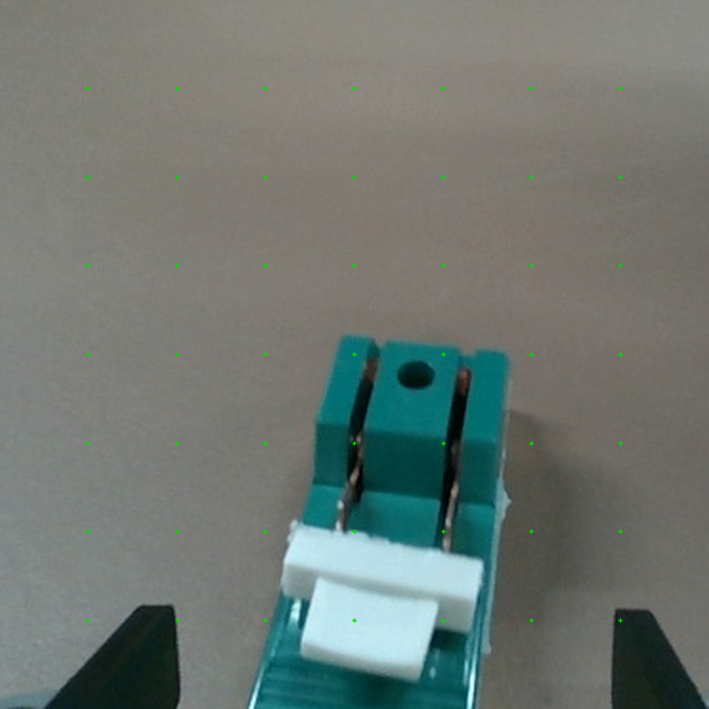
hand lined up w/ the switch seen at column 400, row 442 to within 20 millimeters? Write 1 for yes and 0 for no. 0
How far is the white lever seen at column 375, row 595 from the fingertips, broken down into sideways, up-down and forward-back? 2 millimeters left; 23 millimeters up; 25 millimeters back
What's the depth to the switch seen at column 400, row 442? About 160 millimeters
